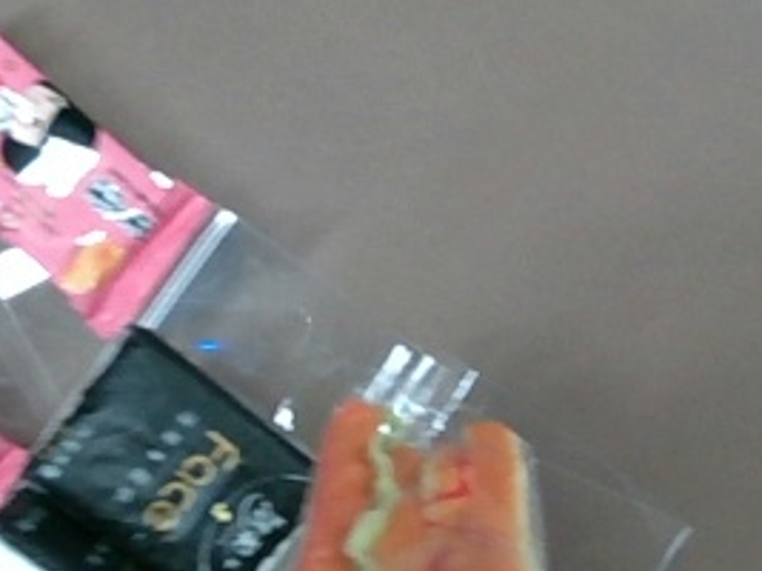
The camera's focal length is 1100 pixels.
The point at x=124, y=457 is 121 mm above the work surface.
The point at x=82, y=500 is 121 mm above the work surface.
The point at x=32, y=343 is 0 mm above the work surface.
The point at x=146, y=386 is 119 mm above the work surface.
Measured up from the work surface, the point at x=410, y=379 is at 0 mm.
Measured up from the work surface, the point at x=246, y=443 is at 117 mm.
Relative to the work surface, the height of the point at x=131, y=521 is 121 mm.
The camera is 429 mm above the work surface.
